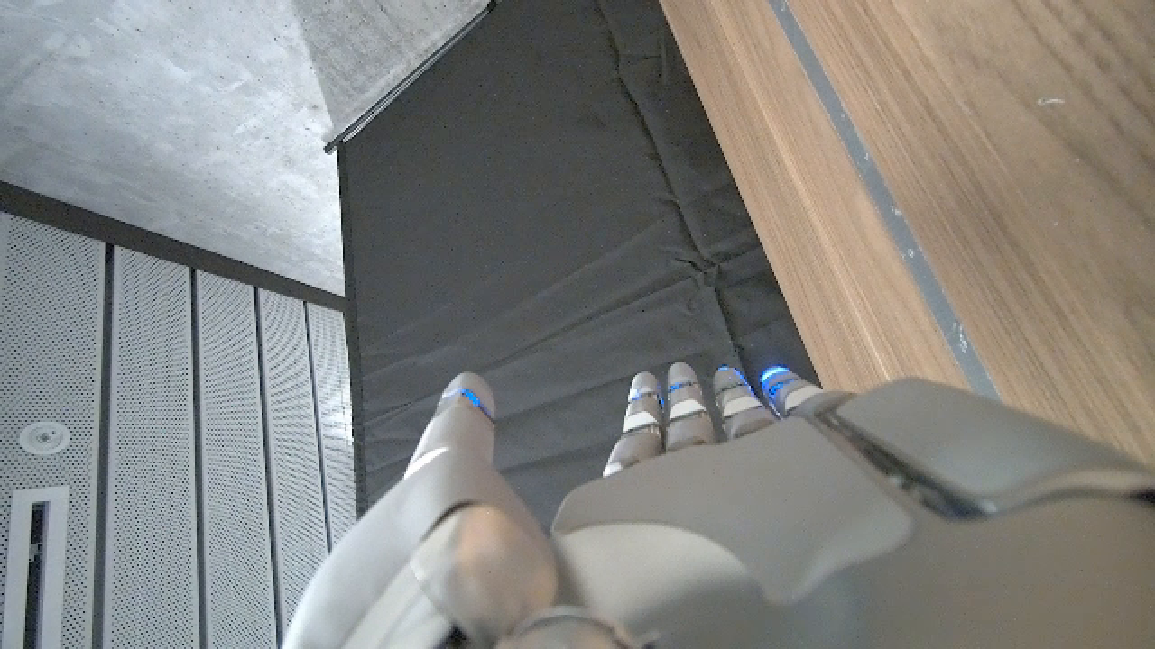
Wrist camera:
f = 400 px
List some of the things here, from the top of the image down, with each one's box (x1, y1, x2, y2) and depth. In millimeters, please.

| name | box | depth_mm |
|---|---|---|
| wooden panel | [664, 0, 966, 391] | 307 |
| black fabric curtain | [341, 0, 814, 523] | 746 |

